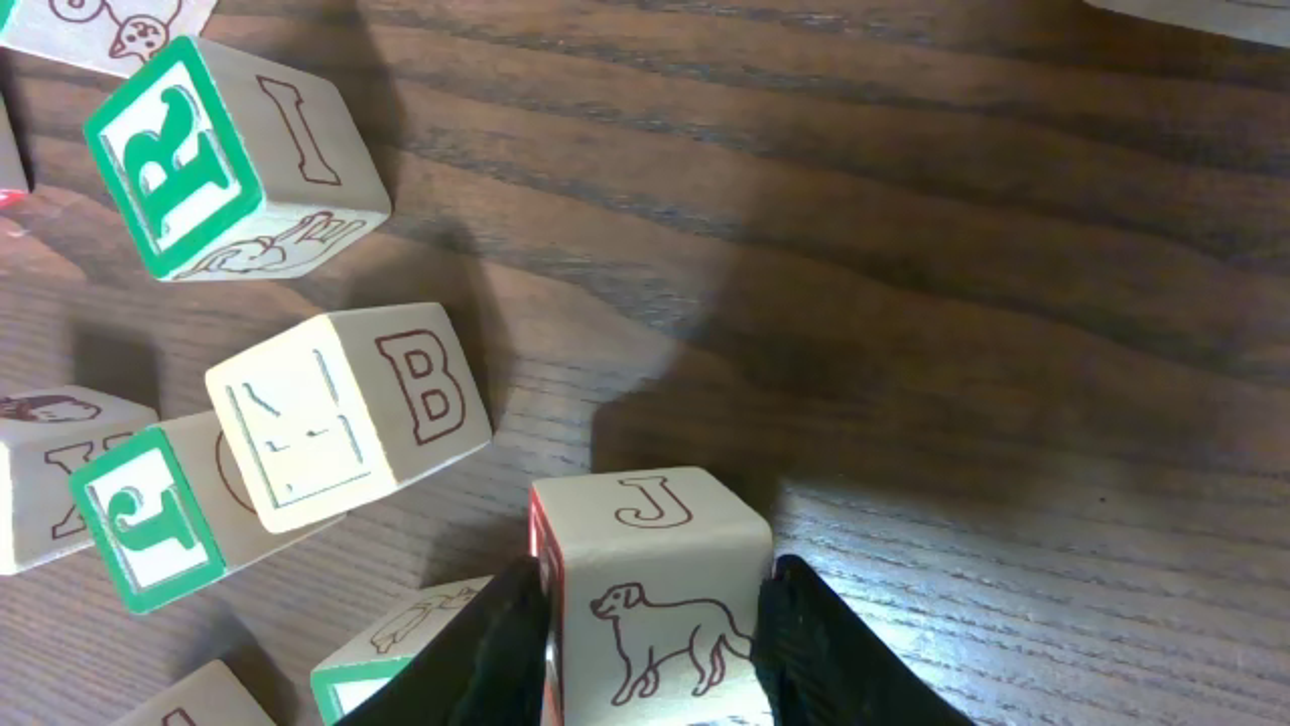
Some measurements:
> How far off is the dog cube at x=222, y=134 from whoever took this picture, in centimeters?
Roughly 10.1 cm from the viewpoint.
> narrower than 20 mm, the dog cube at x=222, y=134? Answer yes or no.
No
